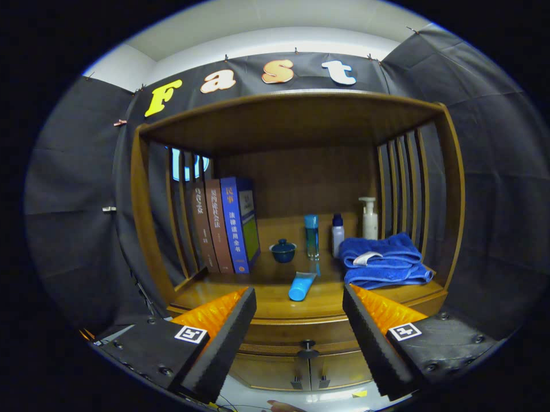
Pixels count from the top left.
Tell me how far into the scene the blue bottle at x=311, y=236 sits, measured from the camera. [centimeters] Its depth is about 47.8 centimeters.
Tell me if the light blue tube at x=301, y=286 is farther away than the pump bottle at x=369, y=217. No
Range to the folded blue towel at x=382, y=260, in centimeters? 28.9 centimeters or so.
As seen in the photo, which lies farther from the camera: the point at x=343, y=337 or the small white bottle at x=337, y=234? The small white bottle at x=337, y=234 is the more distant one.
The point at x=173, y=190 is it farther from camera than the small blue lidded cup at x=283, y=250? No
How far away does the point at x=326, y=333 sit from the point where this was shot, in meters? I'd say 0.217 meters.
